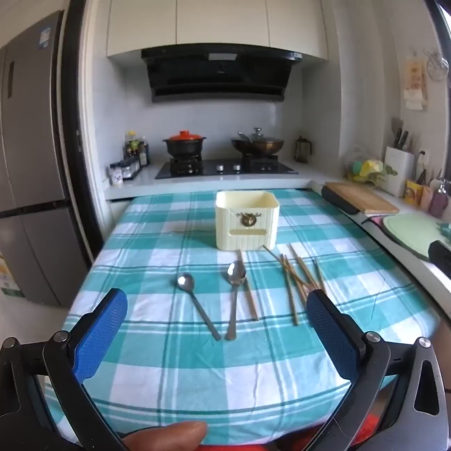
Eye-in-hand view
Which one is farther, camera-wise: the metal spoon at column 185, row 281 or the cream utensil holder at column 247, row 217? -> The cream utensil holder.
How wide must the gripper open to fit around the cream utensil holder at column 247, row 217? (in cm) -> 15.7 cm.
